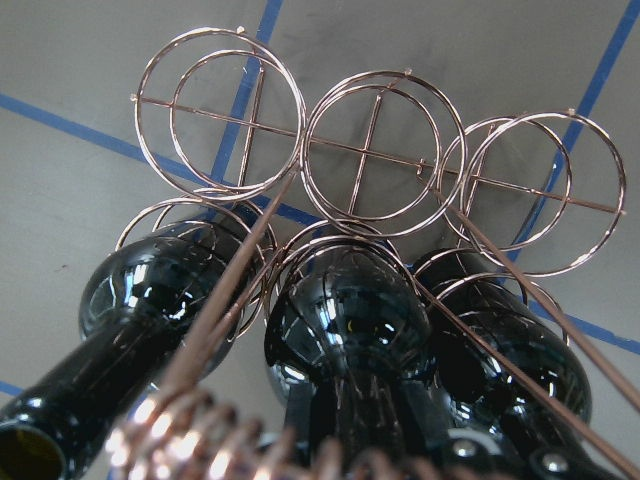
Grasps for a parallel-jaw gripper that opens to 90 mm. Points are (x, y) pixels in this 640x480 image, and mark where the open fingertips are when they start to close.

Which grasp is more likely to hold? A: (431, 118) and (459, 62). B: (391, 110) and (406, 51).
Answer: B

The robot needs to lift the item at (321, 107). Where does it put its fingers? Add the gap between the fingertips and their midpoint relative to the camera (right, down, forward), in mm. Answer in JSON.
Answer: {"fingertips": [[389, 99], [403, 57]], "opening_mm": 30, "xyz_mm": [50, -113, 329]}

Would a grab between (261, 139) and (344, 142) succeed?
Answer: Yes

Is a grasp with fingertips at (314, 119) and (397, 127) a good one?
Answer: No

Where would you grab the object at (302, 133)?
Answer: [[281, 133], [327, 137]]

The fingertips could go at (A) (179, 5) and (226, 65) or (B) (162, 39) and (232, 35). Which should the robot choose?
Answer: A

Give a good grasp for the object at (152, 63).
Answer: [[179, 24], [200, 56]]

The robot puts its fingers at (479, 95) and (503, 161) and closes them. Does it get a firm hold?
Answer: Yes

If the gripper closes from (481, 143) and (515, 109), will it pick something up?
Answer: No

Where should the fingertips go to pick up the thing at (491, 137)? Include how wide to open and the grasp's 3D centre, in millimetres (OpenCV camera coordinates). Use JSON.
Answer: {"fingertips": [[489, 105], [507, 147]], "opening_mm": 28, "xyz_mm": [105, -67, 282]}

